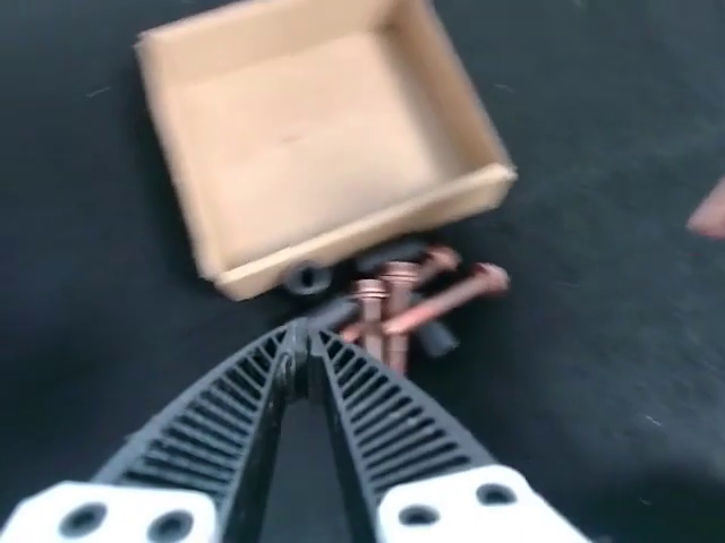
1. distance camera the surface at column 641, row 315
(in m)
approximately 0.264 meters
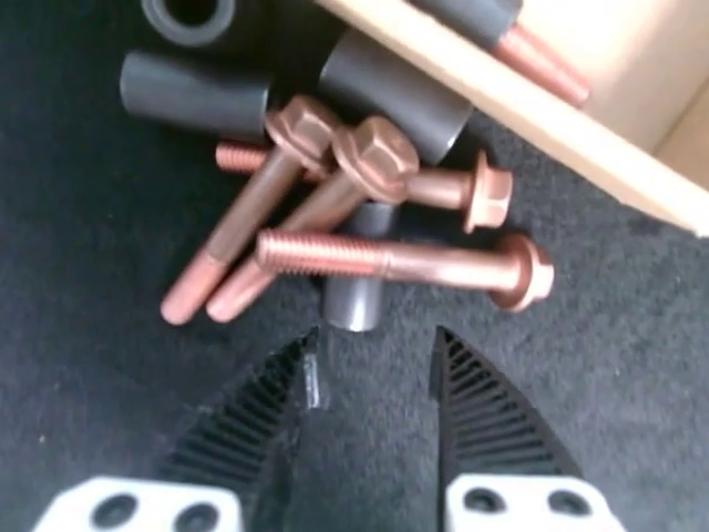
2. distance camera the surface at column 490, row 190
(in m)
approximately 0.122 meters
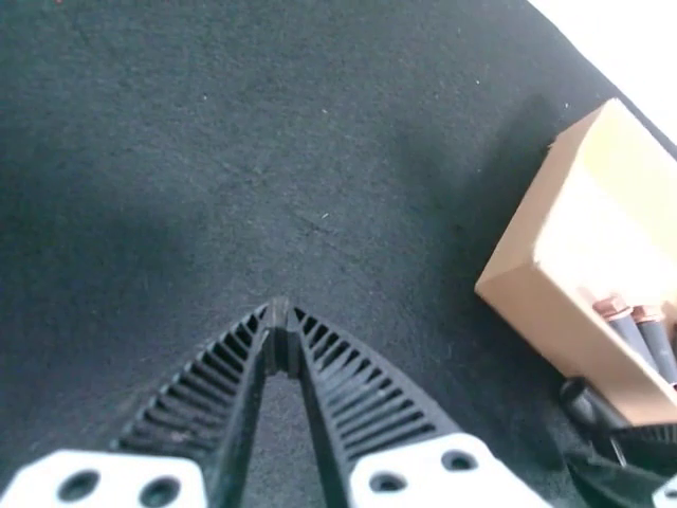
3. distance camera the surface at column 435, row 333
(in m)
approximately 0.267 meters
